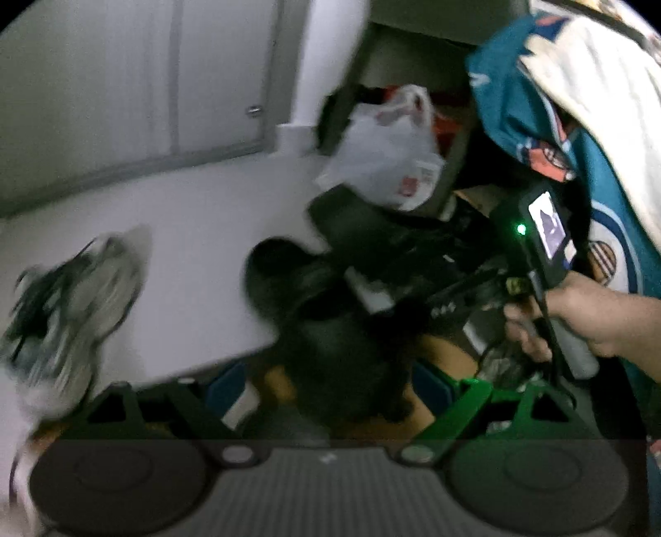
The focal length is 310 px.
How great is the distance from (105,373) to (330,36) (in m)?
0.752

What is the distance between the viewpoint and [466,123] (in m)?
0.381

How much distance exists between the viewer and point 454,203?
506 mm

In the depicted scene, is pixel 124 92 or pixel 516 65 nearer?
pixel 516 65

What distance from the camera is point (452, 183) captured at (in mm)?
454

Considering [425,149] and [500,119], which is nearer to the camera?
[500,119]

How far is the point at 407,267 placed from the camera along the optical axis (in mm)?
306

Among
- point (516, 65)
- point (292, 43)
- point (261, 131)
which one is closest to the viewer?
point (516, 65)

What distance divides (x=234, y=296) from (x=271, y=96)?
1.559ft

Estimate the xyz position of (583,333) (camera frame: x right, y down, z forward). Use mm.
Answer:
(214, 36, 188)

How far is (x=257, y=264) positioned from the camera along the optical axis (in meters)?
0.364

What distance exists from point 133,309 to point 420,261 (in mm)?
355

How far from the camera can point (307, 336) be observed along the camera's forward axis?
28.6 centimetres

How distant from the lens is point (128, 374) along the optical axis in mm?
282

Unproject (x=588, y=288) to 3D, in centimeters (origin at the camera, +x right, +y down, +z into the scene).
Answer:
(21.7, -0.2, 18.7)

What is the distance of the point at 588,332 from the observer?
0.602 feet

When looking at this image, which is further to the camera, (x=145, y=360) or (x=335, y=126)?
(x=335, y=126)

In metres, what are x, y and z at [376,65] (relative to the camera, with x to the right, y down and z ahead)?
(0.116, -0.547, 0.591)

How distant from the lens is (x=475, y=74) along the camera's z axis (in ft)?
0.940

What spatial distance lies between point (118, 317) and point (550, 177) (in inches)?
20.40

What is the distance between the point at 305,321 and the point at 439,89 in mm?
822

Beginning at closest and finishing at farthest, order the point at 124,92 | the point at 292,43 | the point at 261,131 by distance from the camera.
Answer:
the point at 124,92 → the point at 292,43 → the point at 261,131

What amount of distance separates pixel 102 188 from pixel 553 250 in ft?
2.484
